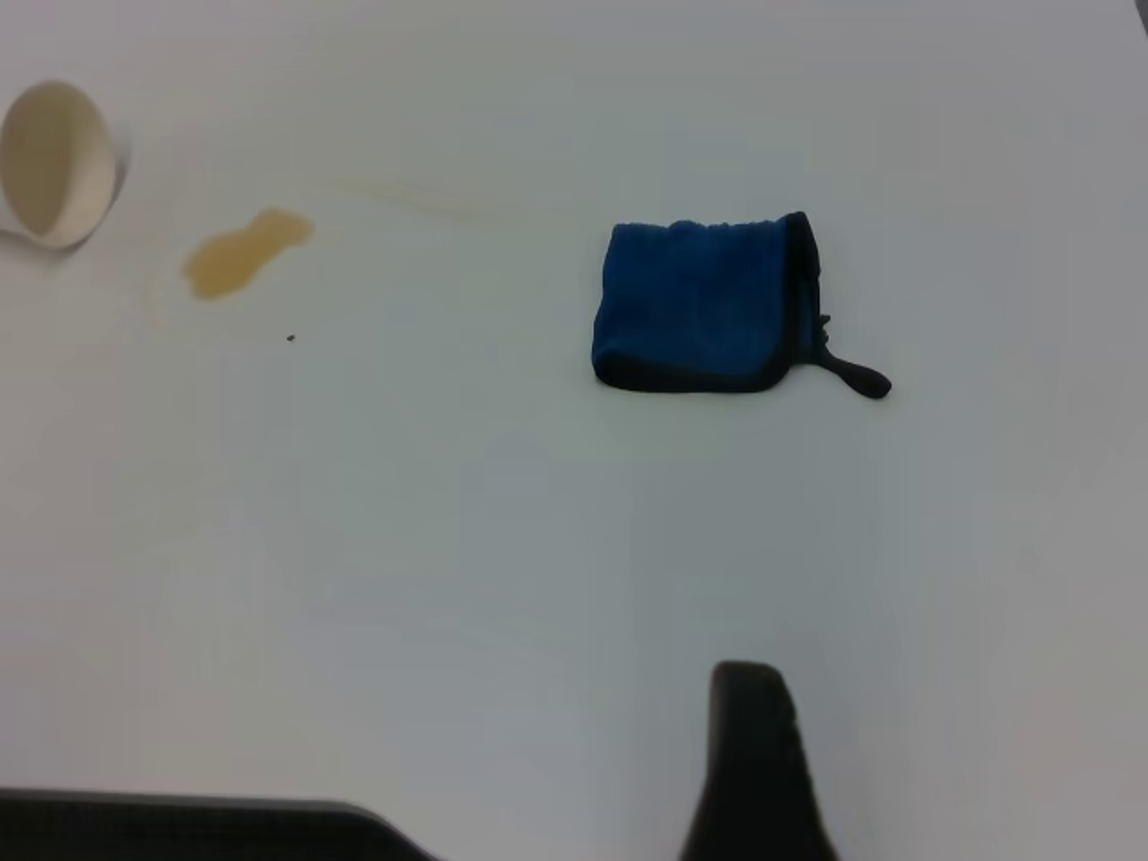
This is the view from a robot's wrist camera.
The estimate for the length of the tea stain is 3 in.
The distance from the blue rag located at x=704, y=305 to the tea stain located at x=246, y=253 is 10 in.
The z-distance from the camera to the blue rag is 23 in.
